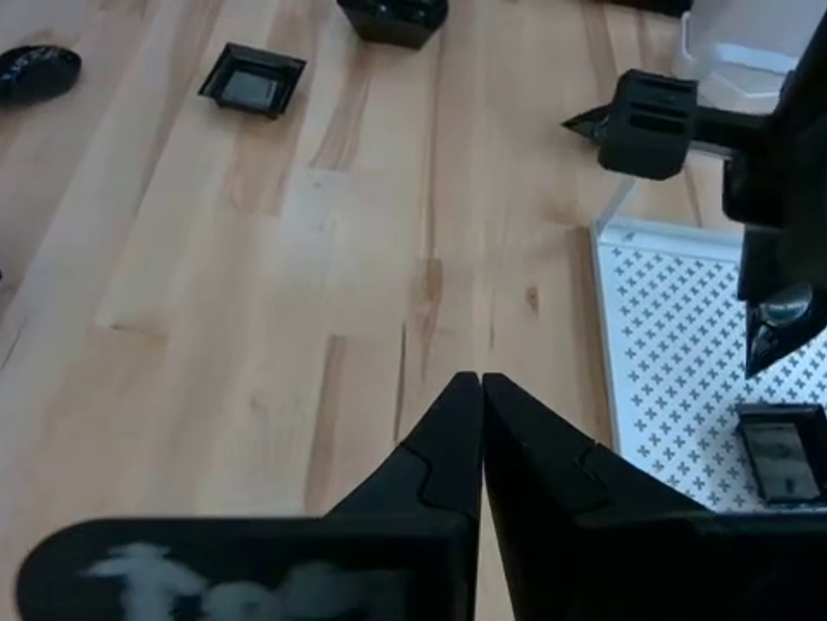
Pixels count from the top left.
- Give me the depth of the square mini plate near [254, 78]. Report lengths in cm.
- 41.7 cm
- For a 2.6 cm opening, is the square mini plate near [254, 78] narrow enough?
- No
